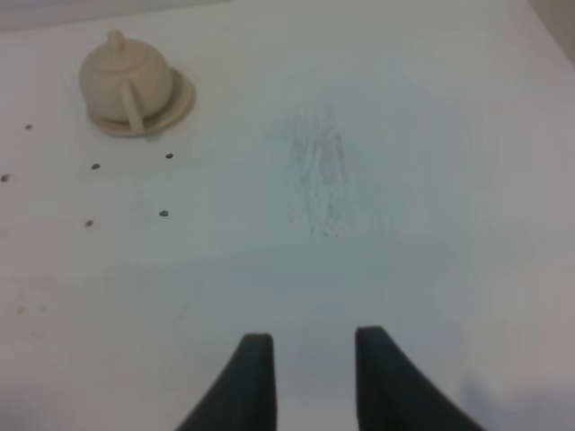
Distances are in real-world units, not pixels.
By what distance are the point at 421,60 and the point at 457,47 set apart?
0.143ft

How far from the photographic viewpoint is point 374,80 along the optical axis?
0.57 m

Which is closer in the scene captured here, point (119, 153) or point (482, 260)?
point (482, 260)

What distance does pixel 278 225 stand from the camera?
461mm

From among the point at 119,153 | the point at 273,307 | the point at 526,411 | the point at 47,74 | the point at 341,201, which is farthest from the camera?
the point at 47,74

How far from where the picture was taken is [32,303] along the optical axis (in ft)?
1.43

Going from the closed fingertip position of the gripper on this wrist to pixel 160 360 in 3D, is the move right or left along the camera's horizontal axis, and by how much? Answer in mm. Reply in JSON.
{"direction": "left", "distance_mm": 27}

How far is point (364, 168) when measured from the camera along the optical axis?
492 millimetres

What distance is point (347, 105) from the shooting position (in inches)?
21.56

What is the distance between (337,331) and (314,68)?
310 millimetres

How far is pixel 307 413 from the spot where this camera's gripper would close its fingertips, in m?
0.26

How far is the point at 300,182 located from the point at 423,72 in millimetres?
192

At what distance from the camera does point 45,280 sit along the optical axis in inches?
17.64

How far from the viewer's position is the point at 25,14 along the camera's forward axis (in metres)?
0.70

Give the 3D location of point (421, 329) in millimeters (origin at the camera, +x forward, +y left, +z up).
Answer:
(392, -94, -80)

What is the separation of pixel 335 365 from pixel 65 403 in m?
0.19

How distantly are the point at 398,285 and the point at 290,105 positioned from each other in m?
0.23

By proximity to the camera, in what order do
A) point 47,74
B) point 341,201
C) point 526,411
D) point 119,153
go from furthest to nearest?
point 47,74 → point 119,153 → point 341,201 → point 526,411

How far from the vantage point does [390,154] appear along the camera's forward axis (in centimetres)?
49.9

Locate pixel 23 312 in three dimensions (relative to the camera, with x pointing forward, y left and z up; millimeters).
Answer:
(430, 207, -75)

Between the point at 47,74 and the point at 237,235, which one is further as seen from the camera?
the point at 47,74

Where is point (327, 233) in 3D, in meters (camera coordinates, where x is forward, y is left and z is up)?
(0.451, -0.031, -0.014)

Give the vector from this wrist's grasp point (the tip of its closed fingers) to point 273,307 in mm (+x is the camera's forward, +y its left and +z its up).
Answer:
(293, 15, -39)

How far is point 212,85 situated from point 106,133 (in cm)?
12.1

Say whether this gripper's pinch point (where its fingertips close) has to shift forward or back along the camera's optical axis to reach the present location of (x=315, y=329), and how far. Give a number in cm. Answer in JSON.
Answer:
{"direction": "forward", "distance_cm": 27.9}

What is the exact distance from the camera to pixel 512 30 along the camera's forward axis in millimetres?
597
